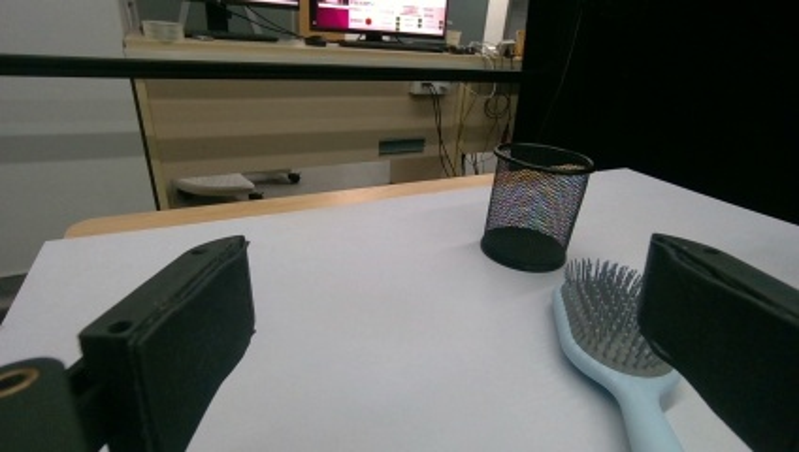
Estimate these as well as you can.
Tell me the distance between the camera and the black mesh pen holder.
342 mm

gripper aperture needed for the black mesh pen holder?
74 mm

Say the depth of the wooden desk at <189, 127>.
1285 mm

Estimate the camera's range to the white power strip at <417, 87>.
1585 mm

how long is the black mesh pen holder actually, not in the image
121 mm

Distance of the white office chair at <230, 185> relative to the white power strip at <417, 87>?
958 mm

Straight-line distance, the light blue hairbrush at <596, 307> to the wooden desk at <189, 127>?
1337 mm

